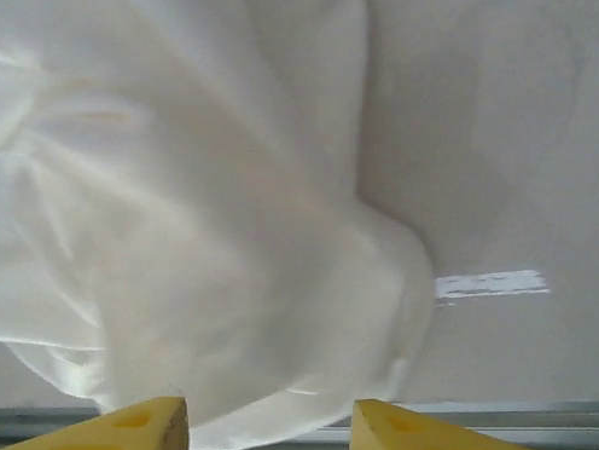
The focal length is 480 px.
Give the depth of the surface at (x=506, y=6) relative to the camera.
around 16.3 centimetres
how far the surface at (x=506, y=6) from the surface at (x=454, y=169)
around 5.5 centimetres
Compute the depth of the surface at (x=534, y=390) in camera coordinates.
around 19.4 centimetres
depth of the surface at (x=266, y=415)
around 19.5 centimetres
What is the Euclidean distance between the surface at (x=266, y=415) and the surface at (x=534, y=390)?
around 10.9 centimetres
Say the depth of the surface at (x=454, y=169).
around 17.9 centimetres
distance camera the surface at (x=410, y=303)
around 19.4 centimetres
